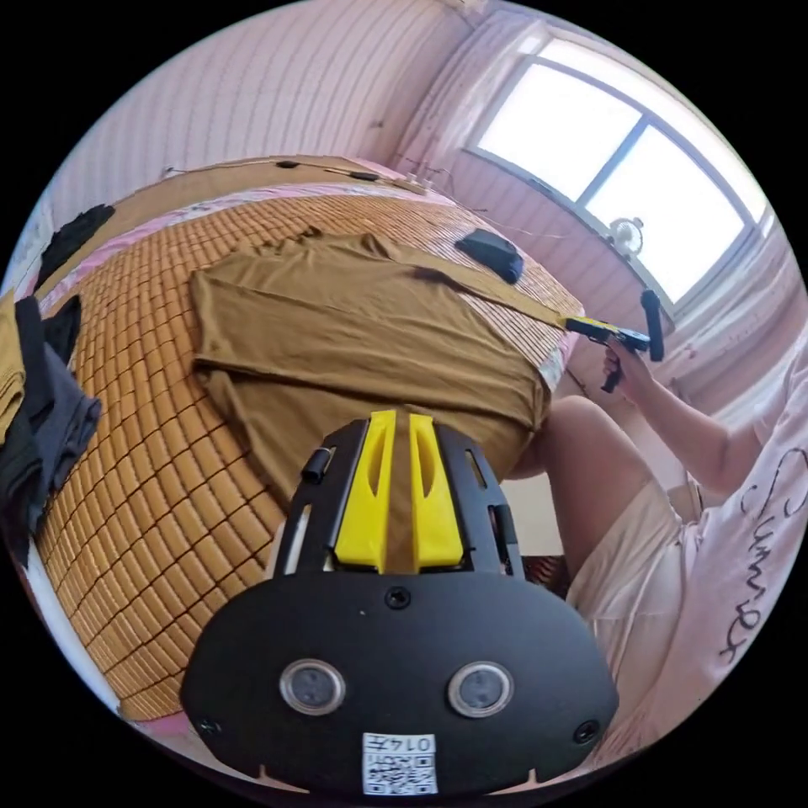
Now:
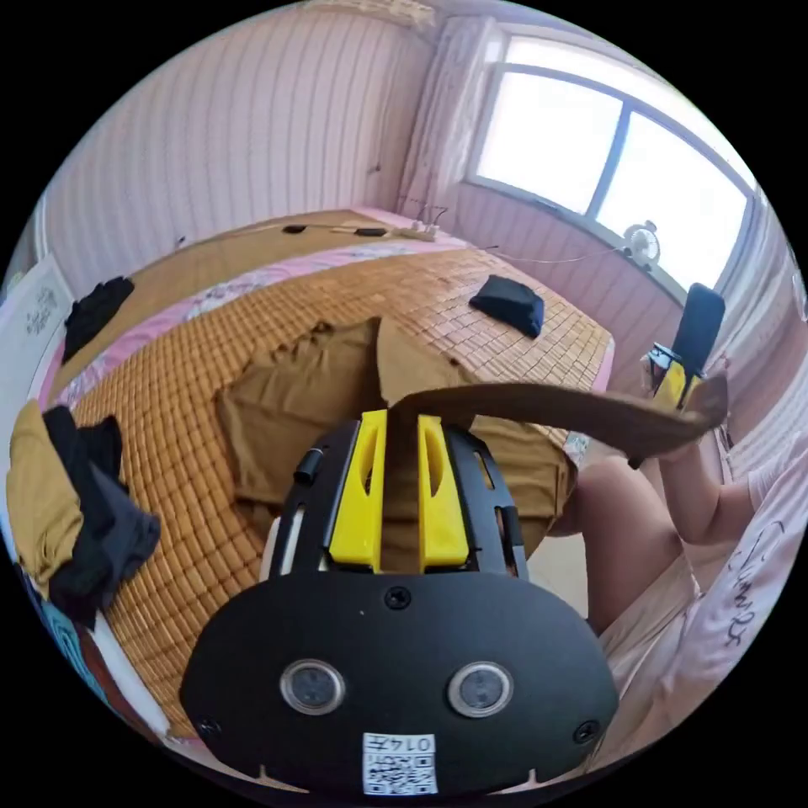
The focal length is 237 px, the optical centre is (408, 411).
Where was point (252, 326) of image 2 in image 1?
[237, 228]
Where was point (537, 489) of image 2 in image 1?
[516, 395]
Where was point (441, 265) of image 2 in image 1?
[430, 212]
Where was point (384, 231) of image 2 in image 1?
[376, 178]
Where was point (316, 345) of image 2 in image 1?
[303, 245]
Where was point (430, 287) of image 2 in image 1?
[418, 225]
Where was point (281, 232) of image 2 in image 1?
[273, 166]
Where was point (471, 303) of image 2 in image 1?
[457, 244]
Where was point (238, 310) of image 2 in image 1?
[224, 217]
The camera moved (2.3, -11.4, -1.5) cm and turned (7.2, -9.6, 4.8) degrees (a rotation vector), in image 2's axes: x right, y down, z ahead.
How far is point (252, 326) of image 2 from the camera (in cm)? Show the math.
Match in image 1: (237, 228)
Lens distortion: too large to triangulate
Depth by eye ~ 43.4 cm
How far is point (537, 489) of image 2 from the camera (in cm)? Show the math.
Match in image 1: (516, 395)
Lens distortion: too large to triangulate
Depth by eye ~ 32.4 cm
